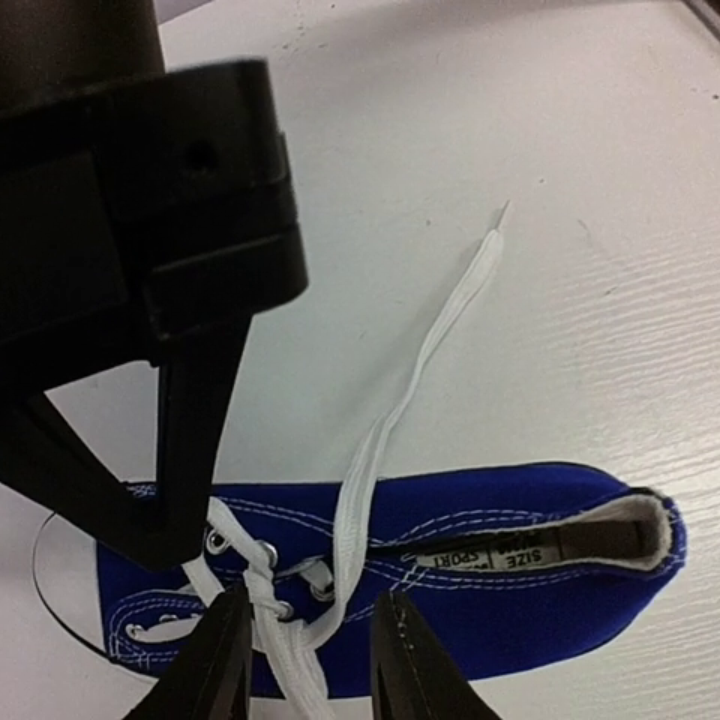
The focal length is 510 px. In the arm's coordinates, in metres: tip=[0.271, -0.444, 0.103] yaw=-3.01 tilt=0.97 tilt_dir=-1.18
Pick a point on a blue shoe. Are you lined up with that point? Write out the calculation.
Blue shoe: at (491, 548)
Spot straight below the gripper: (380, 604)
Error right in the image ≈ 0.033 m
Error up in the image ≈ 0.014 m
Image right, in the arm's axes = (cos(yaw), sin(yaw)) = (cos(-3.01), sin(-3.01)) = (-0.991, -0.131)
Image up, in the arm's axes = (-sin(yaw), cos(yaw)) = (0.131, -0.991)
Move = error right * image right + error up * image up = 0.033 * (-0.991, -0.131) + 0.014 * (0.131, -0.991) = (-0.031, -0.018) m
New position = tip + move = (0.271, -0.444) + (-0.031, -0.018) = (0.240, -0.462) m
Length of the move = sqrt((-0.031)^2 + (-0.018)^2) = 0.036 m
Lined up (within 0.02 m)? 0.036 >= 0.02, so no
